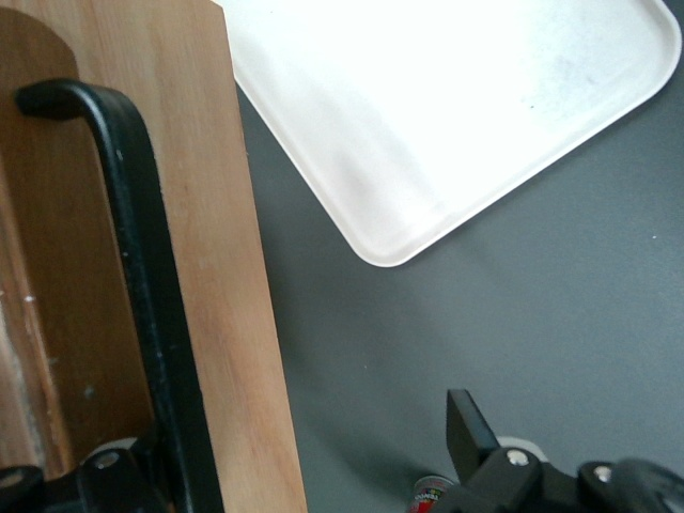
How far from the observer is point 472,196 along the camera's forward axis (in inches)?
12.98

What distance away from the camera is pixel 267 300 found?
187 millimetres

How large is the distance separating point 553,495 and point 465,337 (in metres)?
0.275

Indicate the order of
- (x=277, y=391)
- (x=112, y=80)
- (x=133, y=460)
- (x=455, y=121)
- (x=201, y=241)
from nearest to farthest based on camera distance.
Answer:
(x=133, y=460), (x=112, y=80), (x=201, y=241), (x=277, y=391), (x=455, y=121)

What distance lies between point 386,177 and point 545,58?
145 millimetres

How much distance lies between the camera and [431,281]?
359mm

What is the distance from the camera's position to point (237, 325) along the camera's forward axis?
170mm

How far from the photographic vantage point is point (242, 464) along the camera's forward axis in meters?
0.162

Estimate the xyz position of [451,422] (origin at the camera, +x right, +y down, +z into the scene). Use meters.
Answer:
(0.032, 0.051, 0.125)

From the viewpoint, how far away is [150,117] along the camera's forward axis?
5.71 inches

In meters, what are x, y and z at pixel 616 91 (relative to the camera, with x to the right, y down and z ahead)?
(0.187, -0.115, 0.282)

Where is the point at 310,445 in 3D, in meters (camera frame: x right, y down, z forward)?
(-0.039, 0.204, 0.445)

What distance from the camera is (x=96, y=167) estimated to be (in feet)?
0.417

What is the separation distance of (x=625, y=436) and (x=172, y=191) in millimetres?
377

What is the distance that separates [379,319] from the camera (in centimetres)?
38.4

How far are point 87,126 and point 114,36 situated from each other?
1.41 inches

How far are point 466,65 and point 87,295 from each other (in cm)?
30.0

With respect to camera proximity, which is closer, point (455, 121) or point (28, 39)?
point (28, 39)

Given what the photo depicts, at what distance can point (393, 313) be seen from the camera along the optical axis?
0.378m

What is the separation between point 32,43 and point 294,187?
27.5cm

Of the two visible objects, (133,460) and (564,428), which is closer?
(133,460)

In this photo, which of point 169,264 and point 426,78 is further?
point 426,78

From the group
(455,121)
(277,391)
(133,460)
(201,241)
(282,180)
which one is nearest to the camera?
(133,460)
